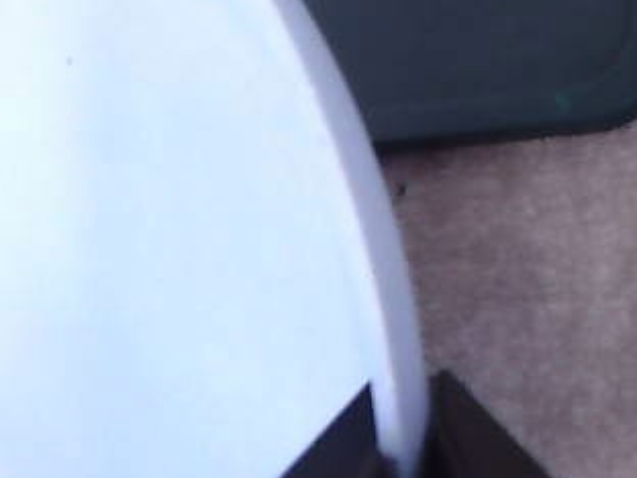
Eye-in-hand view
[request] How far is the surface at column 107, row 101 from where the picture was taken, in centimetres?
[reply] 17.3 centimetres
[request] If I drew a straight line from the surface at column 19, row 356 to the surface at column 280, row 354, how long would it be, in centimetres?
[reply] 8.7 centimetres
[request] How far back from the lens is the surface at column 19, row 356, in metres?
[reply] 0.209 metres
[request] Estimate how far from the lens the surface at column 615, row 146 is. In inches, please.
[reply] 9.2 inches
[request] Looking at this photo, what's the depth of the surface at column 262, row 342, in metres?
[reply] 0.148 metres
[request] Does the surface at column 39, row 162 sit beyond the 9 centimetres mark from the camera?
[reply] yep
